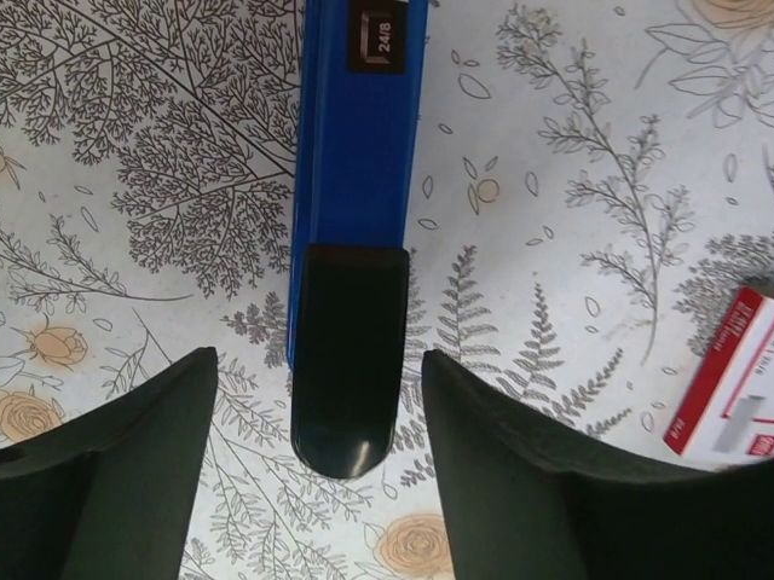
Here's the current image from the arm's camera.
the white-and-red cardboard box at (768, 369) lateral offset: 15.5 centimeters right
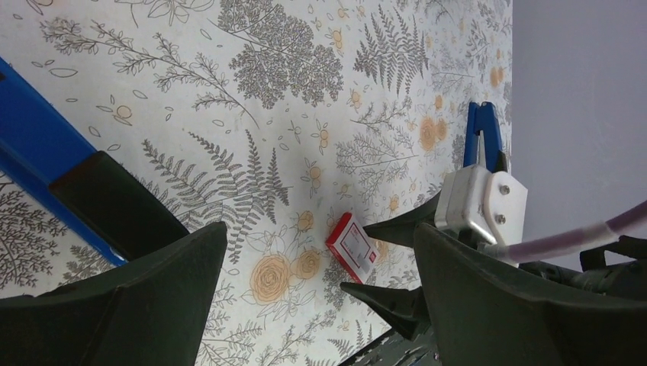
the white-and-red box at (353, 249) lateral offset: 3.0 centimeters right
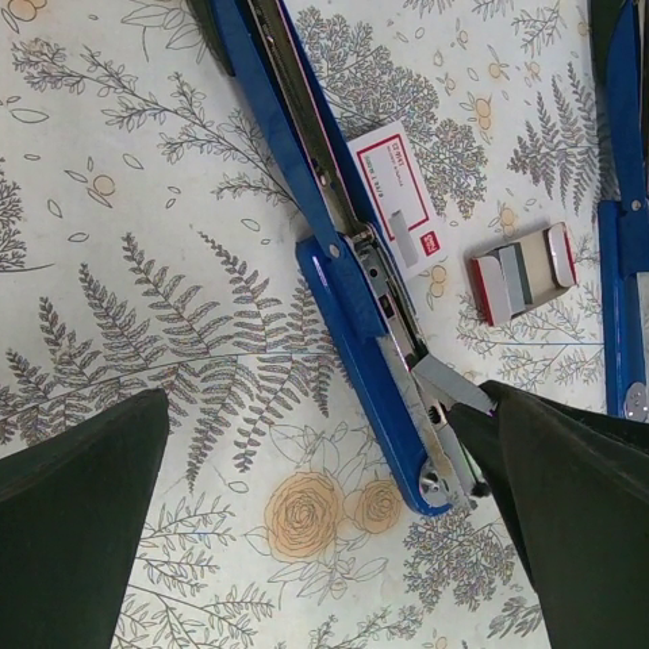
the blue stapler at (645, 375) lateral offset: 19.3 centimeters right
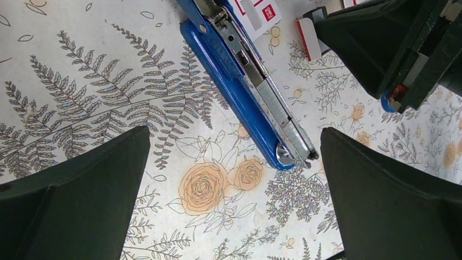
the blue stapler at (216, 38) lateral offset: 1.2 centimeters left
